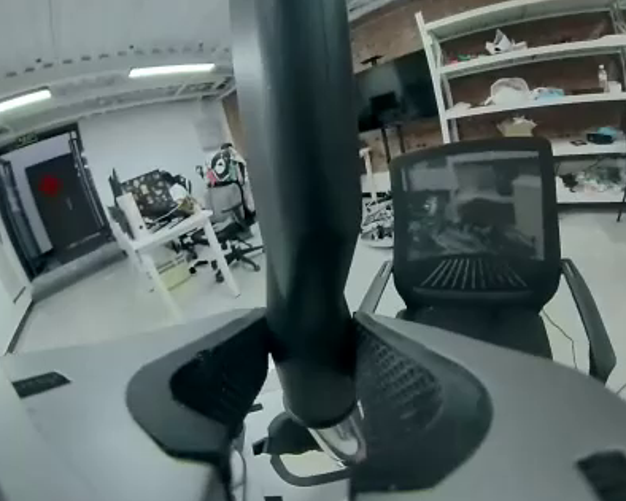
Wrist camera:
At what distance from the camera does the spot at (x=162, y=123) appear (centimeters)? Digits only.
418.8
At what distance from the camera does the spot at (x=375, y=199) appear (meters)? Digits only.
3.241
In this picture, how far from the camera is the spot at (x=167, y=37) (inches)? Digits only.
83.2
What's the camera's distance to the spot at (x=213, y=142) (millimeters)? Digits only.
5071
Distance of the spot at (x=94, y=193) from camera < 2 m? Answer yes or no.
no
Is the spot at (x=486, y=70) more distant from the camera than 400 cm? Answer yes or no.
no
